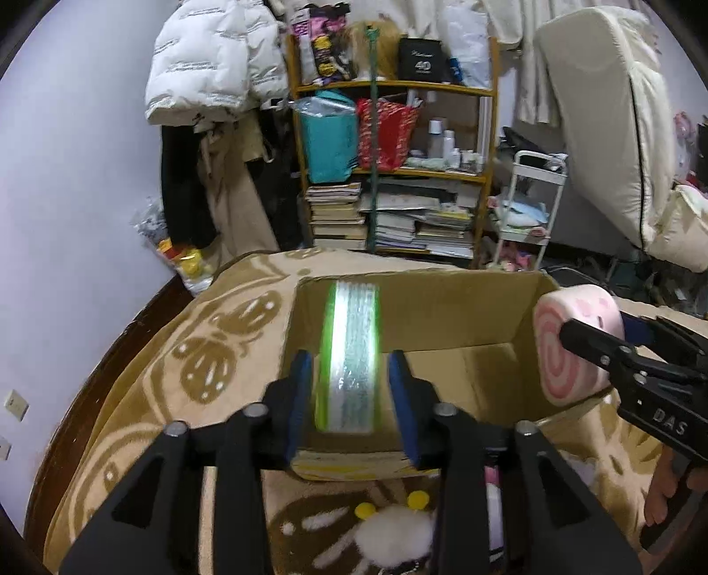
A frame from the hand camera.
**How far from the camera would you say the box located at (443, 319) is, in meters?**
0.259m

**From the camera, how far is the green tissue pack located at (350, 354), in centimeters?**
11.8cm

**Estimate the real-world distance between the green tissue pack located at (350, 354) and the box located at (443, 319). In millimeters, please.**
169mm

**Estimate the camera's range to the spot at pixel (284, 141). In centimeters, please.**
97.0cm

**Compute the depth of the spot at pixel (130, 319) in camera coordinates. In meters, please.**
0.836m

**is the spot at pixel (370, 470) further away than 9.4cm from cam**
Yes

